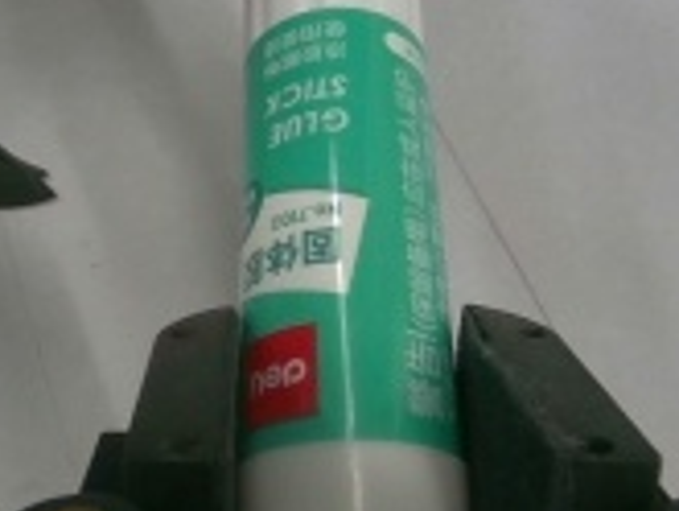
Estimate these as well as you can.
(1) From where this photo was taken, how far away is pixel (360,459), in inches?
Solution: Roughly 3.1 inches
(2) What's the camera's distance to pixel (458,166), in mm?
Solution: Roughly 182 millimetres
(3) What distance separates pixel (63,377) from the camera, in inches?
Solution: Roughly 6.8 inches
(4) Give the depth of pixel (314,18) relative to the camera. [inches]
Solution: Roughly 3.8 inches
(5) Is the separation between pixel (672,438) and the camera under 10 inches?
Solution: Yes
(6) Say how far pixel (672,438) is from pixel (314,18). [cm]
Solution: Roughly 10.0 centimetres
